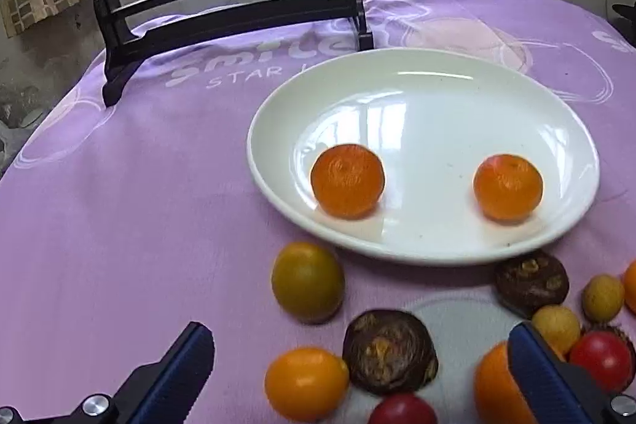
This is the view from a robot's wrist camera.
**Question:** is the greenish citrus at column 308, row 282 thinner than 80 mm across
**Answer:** Yes.

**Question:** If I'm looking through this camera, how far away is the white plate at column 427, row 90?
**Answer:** 332 mm.

